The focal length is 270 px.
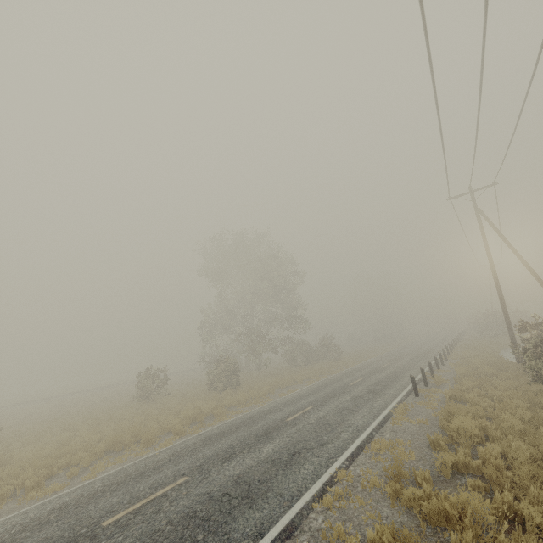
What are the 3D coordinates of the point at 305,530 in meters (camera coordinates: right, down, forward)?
(0.66, 5.10, 5.34)

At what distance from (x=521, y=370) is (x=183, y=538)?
17.3 metres

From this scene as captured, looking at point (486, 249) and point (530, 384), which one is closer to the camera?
point (530, 384)

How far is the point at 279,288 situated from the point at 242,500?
80.3 feet

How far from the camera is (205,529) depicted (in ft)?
18.1

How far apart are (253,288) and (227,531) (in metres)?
29.4

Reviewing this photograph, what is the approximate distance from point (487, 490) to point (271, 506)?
4630 millimetres

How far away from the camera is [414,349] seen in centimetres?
3341

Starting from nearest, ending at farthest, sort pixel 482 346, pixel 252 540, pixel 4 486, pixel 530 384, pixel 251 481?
pixel 252 540, pixel 251 481, pixel 4 486, pixel 530 384, pixel 482 346

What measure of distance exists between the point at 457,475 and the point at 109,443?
13240mm

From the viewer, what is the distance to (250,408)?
16531 mm

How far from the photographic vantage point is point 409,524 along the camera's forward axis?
5.14 m

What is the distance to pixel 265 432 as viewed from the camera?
424 inches

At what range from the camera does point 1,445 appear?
15852 millimetres

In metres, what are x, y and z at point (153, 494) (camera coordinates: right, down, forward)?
(-3.11, 5.85, 7.13)

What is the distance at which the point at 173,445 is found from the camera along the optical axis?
37.1 ft

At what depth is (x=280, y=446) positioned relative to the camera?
9125mm

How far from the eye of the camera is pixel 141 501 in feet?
22.4

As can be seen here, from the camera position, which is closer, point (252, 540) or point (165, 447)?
point (252, 540)

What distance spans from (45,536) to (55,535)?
25 centimetres

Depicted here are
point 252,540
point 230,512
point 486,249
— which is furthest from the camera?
point 486,249

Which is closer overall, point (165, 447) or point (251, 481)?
point (251, 481)
